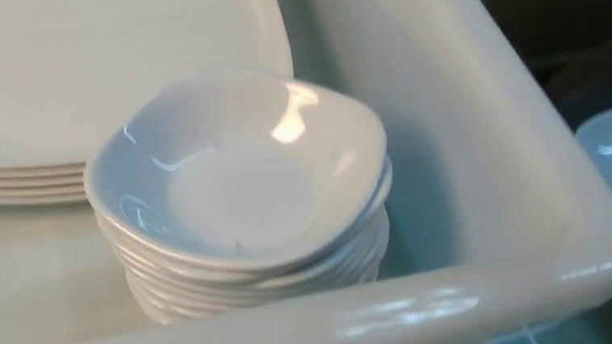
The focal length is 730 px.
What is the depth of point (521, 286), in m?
0.256
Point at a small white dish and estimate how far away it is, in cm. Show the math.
Position in the image: (235, 178)
Opposite edges: (115, 138), (368, 207)
Span in pixels = sqrt((368 - 115)^2 + (207 - 138)^2) = 262 px
True span: about 12.1 cm
Distance from the camera = focal length * true span / span in pixels = 730 * 12.1 / 262 = 33.7 cm
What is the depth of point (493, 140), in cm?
31.1
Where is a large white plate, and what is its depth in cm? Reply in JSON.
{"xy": [54, 40], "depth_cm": 48.4}
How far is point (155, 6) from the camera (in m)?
0.504
